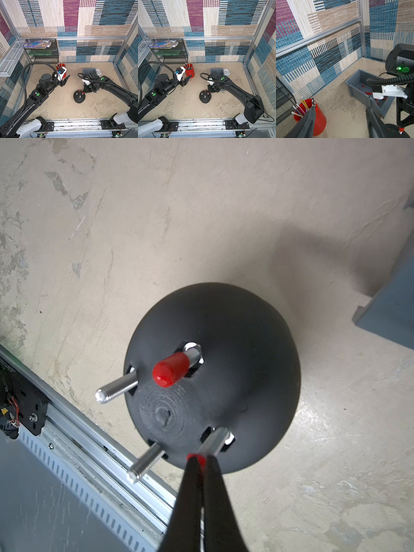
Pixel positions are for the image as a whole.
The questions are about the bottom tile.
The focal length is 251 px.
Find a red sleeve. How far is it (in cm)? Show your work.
Position in the image: (170, 371)
Endpoints: (154, 379), (189, 360)
Size in the image = √((189 − 154)² + (379 − 360)²) = 40 px
Actual size ≈ 1.8 cm
Distance = focal length × actual size ÷ size in the image = 251 × 1.8 ÷ 40 = 11.3 cm
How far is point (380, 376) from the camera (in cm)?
18.7
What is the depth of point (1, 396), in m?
0.39
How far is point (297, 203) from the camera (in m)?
0.19
